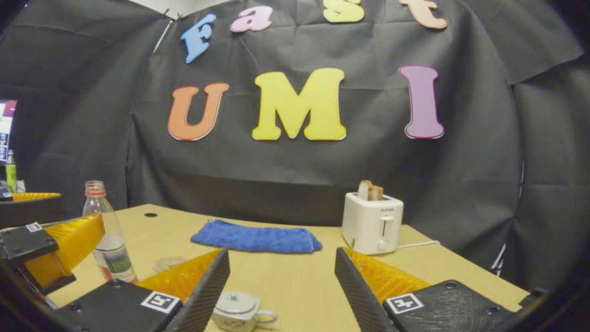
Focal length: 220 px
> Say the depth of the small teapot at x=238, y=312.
About 0.199 m.
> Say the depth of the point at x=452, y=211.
About 0.607 m.
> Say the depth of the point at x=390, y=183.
About 0.692 m.
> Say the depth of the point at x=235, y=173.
About 0.806 m.
